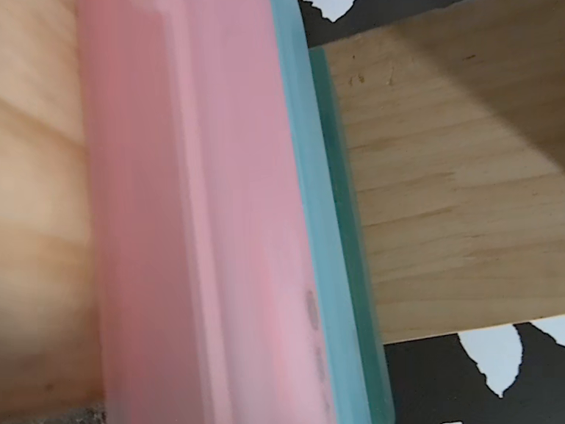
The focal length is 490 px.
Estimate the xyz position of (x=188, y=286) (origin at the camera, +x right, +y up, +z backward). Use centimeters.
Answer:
(-1.2, -0.9, -6.2)

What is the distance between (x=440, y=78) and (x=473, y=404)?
495 mm

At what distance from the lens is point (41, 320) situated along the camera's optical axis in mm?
57

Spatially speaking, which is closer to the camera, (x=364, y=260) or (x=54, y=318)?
(x=54, y=318)

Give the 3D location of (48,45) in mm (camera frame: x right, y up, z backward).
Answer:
(-30, 20, -64)

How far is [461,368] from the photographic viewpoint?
684mm

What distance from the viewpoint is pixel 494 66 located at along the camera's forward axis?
12.88 inches

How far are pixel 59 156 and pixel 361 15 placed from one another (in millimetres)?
553

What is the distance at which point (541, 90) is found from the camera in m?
0.318

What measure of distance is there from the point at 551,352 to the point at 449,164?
0.469 metres

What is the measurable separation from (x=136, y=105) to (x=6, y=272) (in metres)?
0.025

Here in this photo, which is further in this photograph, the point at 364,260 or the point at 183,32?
the point at 364,260

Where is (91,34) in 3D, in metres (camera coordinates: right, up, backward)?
(-0.026, 0.022, -0.068)

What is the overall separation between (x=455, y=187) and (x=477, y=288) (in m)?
0.061

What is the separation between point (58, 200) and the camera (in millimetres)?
61

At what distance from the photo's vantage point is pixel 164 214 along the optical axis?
0.063 meters

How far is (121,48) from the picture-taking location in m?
0.066

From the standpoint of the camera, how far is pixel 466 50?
1.092 feet

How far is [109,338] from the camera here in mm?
63
